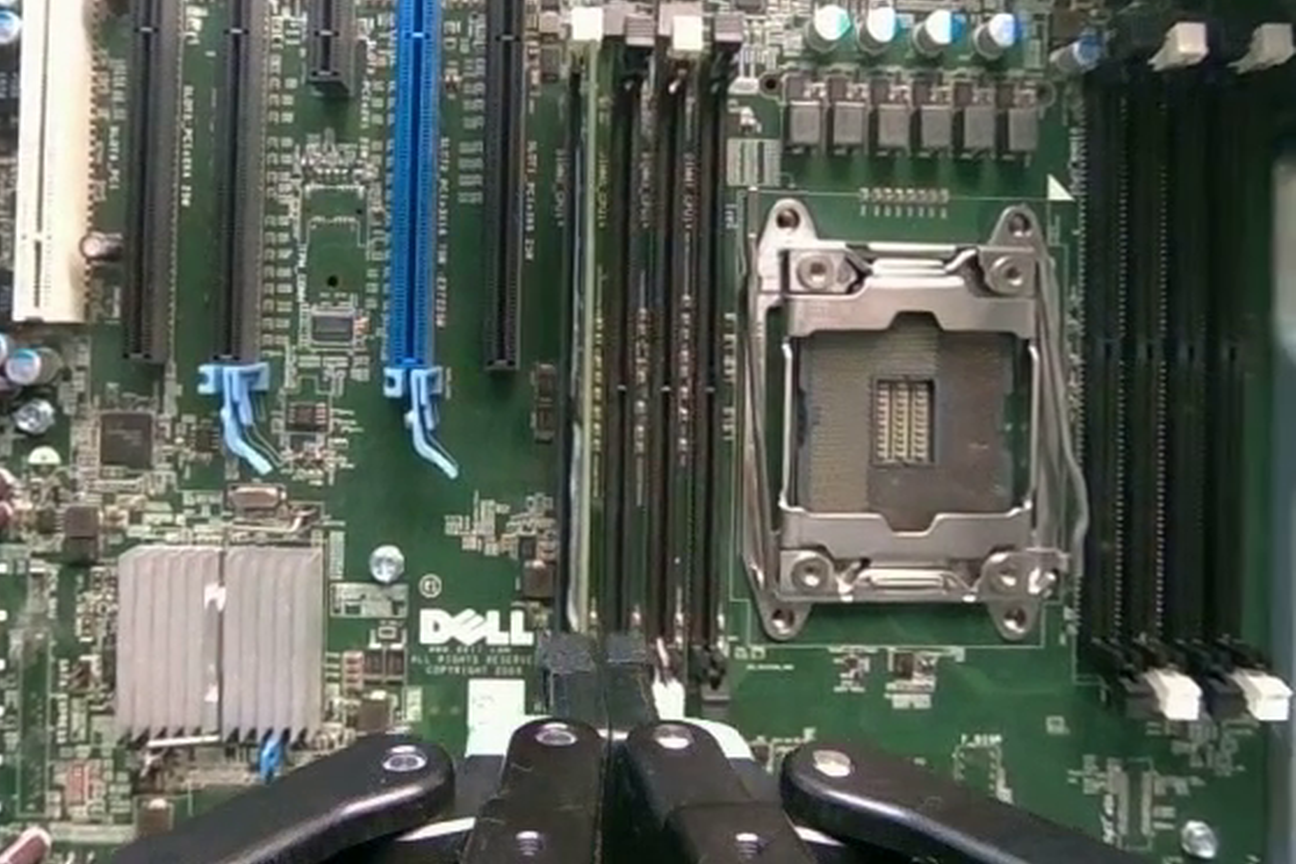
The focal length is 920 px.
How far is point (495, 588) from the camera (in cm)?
21.5
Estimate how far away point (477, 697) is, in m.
0.214
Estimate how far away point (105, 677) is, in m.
0.212
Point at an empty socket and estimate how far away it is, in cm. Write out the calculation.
Pixel: (897, 414)
Edges: (909, 245), (909, 602)
Size in pixels = 602 - 245 = 357 px
Real size ≈ 8.4 cm
Depth = focal length * real size / size in pixels = 920 * 8.4 / 357 = 21.6 cm
